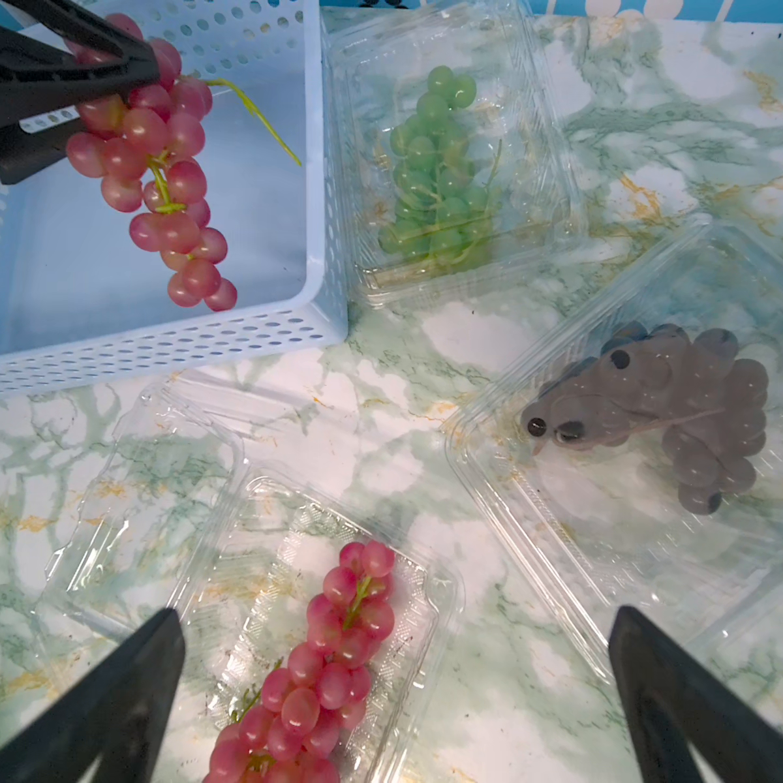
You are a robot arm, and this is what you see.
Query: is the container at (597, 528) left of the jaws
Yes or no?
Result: no
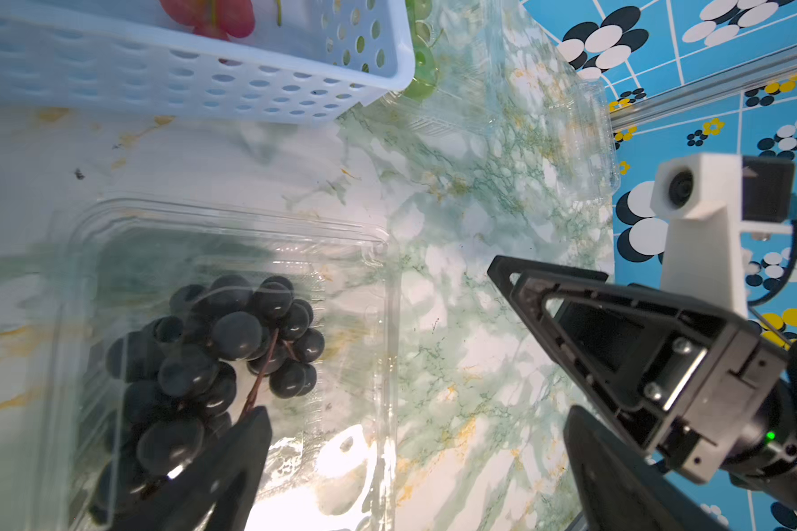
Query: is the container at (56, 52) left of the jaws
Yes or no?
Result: yes
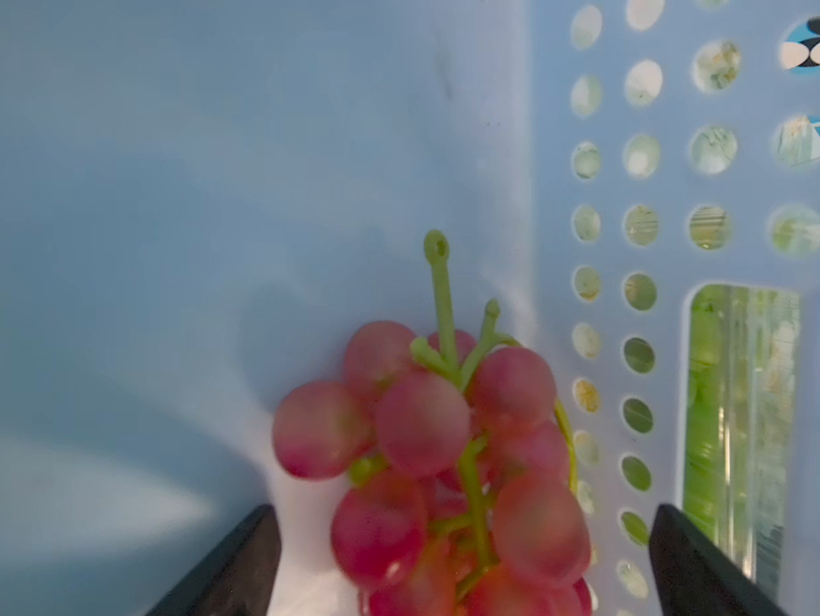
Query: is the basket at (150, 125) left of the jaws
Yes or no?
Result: yes
